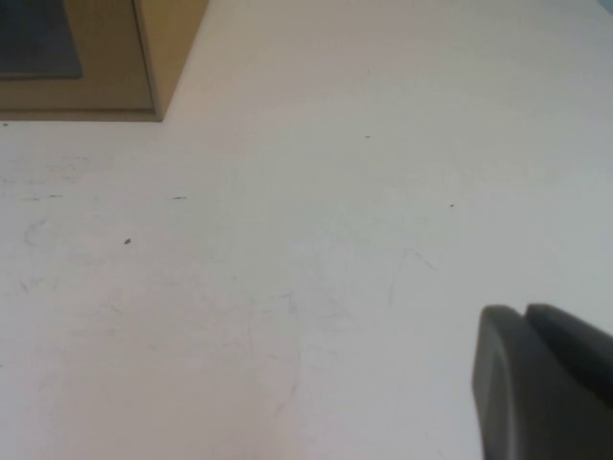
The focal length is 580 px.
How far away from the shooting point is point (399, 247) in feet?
1.06

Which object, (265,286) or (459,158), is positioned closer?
(265,286)

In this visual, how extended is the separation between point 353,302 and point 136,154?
20.0cm

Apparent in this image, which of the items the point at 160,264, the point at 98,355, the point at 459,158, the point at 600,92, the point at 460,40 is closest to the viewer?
the point at 98,355

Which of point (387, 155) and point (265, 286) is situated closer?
point (265, 286)

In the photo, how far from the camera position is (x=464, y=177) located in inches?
14.74

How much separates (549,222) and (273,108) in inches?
8.64

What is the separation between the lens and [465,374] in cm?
26.1

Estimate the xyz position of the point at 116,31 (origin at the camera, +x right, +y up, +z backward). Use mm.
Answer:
(-121, 137, -388)

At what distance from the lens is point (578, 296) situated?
29.4cm

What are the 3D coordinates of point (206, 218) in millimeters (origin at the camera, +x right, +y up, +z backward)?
(-56, 11, -350)

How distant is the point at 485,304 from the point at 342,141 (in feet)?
0.55

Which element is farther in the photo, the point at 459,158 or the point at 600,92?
the point at 600,92

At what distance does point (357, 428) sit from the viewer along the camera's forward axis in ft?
0.79

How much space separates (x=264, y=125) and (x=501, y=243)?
0.20m

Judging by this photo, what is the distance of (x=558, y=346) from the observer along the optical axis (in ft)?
0.31

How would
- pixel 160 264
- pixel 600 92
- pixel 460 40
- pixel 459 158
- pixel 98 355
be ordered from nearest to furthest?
pixel 98 355
pixel 160 264
pixel 459 158
pixel 600 92
pixel 460 40

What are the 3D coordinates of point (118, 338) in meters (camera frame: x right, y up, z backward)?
(-0.087, -0.050, -0.281)

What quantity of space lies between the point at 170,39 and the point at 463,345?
0.33 metres

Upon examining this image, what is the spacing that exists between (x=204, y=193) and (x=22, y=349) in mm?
141

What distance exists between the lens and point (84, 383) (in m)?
0.26

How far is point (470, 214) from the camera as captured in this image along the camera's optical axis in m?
0.35

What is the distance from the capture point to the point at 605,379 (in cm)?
8.6
